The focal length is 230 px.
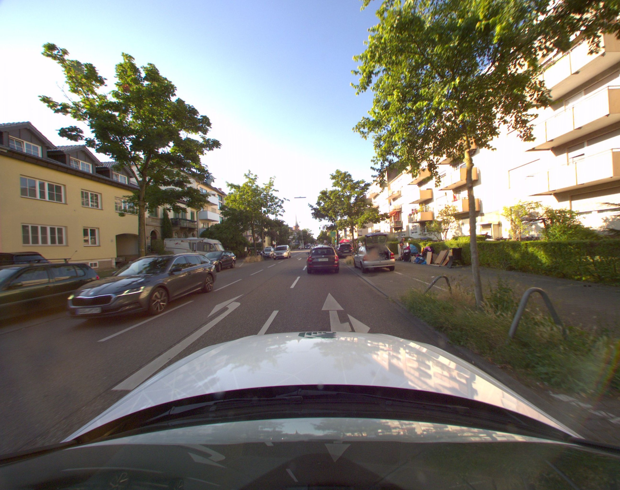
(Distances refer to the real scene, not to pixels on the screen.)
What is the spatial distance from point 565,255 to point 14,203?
87.8 feet

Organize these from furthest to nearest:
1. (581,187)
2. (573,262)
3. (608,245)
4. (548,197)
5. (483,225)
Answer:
(483,225) > (548,197) > (581,187) > (573,262) > (608,245)

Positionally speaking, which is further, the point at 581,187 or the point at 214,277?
the point at 581,187

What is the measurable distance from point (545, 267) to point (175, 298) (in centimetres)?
1100

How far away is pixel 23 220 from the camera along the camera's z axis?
1456cm

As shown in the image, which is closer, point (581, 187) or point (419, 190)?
point (581, 187)

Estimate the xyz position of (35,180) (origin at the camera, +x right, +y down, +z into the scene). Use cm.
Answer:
(-1857, -416, 1543)

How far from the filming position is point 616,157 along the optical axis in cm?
1007

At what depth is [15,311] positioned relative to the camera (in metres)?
5.54

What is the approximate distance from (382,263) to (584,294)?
6.81 m

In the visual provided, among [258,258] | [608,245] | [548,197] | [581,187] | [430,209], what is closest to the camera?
[608,245]

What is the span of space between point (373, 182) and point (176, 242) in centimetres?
2639

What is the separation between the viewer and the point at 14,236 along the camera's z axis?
14133 mm

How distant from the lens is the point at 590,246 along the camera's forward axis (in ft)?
20.3

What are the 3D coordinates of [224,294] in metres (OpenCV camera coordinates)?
(-2.97, 1.65, 7.64)

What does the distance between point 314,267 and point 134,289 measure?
7.36 meters

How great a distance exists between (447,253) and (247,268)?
13453 mm

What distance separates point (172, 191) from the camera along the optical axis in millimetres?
11746

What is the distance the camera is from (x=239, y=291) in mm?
8132

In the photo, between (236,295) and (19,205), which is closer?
(236,295)

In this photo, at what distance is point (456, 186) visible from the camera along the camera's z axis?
23249 mm

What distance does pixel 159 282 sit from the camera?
6.00 metres

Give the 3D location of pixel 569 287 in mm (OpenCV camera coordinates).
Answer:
(6490, 1110, 5905)
